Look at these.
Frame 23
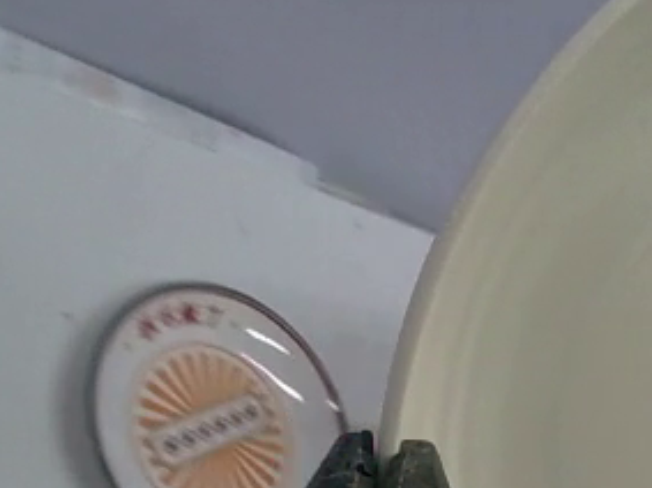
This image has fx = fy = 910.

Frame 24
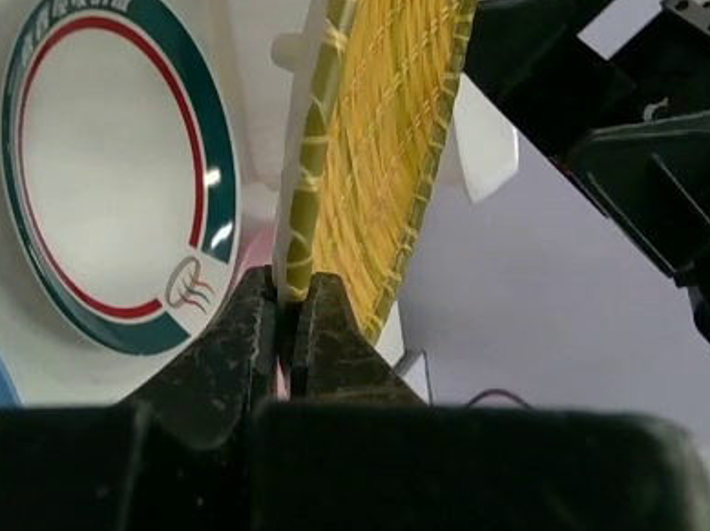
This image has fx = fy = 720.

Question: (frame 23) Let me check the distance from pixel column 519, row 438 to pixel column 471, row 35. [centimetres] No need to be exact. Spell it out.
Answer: fifty-eight centimetres

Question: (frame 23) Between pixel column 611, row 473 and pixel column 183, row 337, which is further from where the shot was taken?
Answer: pixel column 183, row 337

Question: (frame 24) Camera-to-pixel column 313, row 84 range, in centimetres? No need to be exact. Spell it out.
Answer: eleven centimetres

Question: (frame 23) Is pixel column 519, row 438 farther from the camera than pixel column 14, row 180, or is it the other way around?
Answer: pixel column 14, row 180

